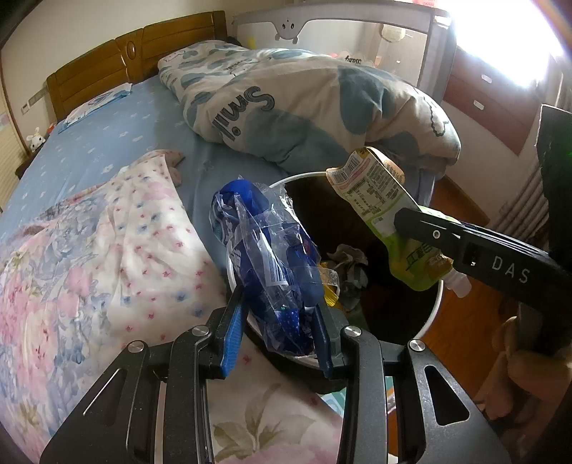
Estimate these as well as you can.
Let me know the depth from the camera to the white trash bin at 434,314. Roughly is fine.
0.14 m
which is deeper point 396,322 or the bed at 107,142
the bed at 107,142
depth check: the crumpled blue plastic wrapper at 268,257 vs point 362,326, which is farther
point 362,326
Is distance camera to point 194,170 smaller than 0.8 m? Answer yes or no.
yes
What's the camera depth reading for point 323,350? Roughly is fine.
0.07 m
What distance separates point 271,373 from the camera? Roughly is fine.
0.14 m
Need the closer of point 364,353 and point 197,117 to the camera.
point 364,353
